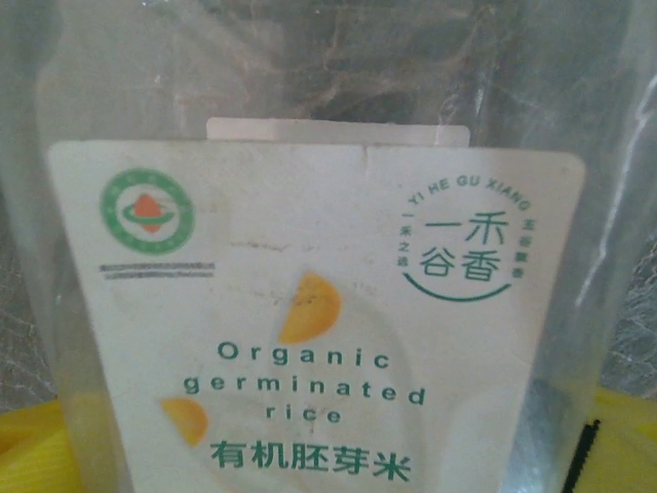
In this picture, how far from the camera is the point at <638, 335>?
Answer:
~4.3 inches
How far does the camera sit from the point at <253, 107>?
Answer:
~3.7 inches
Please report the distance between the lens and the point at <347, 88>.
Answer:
~3.5 inches
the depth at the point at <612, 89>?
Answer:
~3.4 inches
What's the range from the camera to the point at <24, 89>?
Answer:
~3.7 inches
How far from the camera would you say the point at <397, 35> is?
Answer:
~3.3 inches
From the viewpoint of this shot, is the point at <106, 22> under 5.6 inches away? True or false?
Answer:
True
